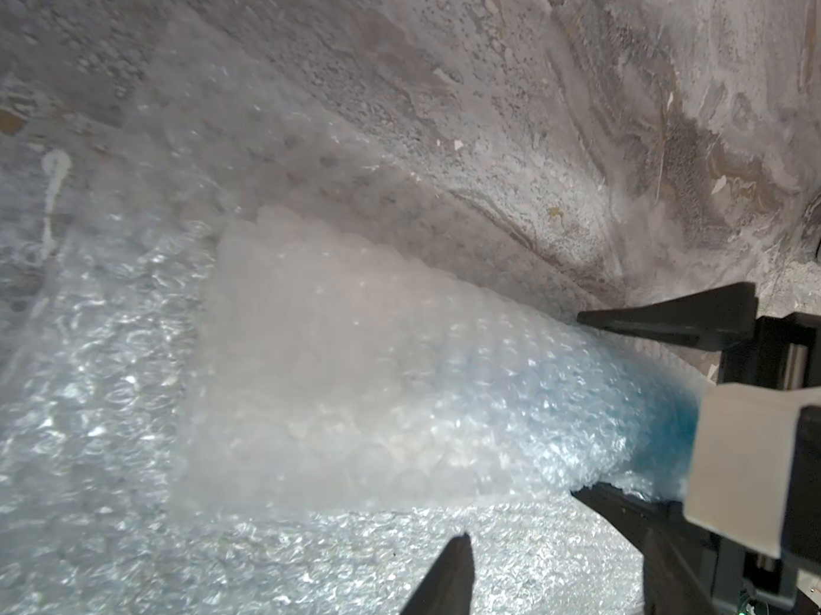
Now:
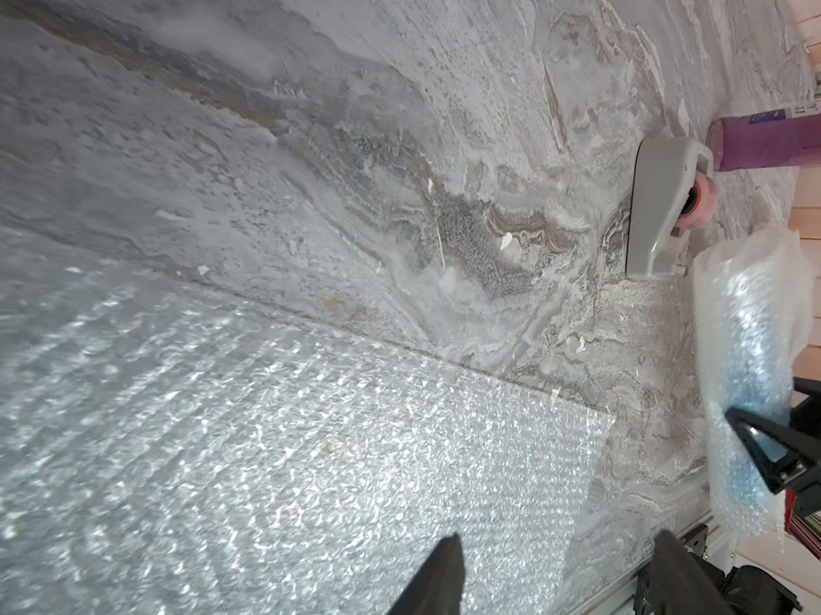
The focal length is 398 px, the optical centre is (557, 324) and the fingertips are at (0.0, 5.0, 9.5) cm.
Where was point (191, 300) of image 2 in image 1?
[439, 178]
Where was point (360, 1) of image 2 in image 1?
out of view
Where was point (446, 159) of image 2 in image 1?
[692, 73]
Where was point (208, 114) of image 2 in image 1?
out of view
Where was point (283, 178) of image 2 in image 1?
[546, 58]
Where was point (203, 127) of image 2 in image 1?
out of view
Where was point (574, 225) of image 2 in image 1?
[785, 183]
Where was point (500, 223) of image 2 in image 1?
[720, 163]
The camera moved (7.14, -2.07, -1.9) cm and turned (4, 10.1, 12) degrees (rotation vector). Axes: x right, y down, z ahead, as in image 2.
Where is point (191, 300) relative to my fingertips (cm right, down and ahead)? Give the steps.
Same point in image 1: (439, 178)
Lens distortion: small
Without the rotation = (439, 178) rotated by (-4, -10.1, -12) degrees = (334, 235)
Parallax in x = 334 − 191 = 143 px
Pixels from centre = 334 − 557 = -223 px
Depth = (focal length × move right − pixels from centre × move ahead) / parallax = (398 × 7.14 − (-223) × (-1.9)) / 143 = (2841.72 − 423.7) / 143 = 2418.02 / 143 = 16.9 cm
Right of the camera = (x − centre x) × depth / focal length = (191 − 557) × 16.9 / 398 = -15.5 cm
Down from the camera = (y − centre y) × depth / focal length = (300 − 324) × 16.9 / 398 = -1.0 cm
From the fingertips = (right, down, depth) − fingertips = (-15.5, -1.0, 16.9) − (0.0, 5.0, 9.5) = (-15.5, -6.0, 7.4) cm
Between the fingers? no
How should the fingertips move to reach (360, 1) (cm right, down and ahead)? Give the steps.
Same point in image 1: out of view, so can't triangulate
Estimated depth ≈ 18.8 cm
Right of the camera ≈ -9.3 cm
Down from the camera ≈ -14.4 cm
From the fingertips = (right, down, depth) − fingertips = (-9.3, -14.4, 18.8) − (0.0, 5.0, 9.5) = (-9.3, -19.4, 9.3) cm
Between the fingers? no
